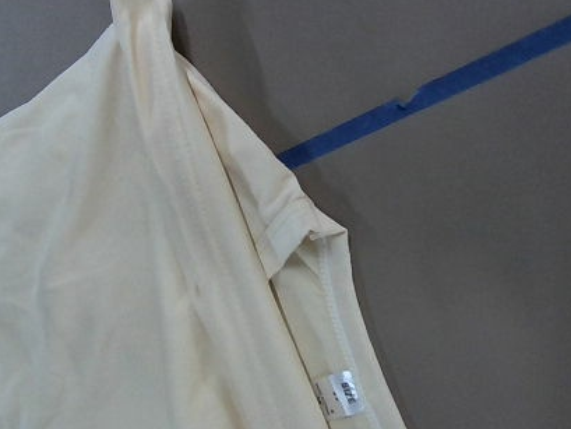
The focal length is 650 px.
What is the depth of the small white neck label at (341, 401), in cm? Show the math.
Actual size ≈ 2.0 cm
Edges: (332, 375), (346, 416)
Size in pixels = √((346 − 332)² + (416 − 375)²) = 43 px
Depth = focal length × actual size / size in pixels = 650 × 2.0 / 43 = 30.2 cm
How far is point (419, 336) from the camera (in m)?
0.292
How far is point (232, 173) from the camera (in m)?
0.322
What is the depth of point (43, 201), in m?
0.383
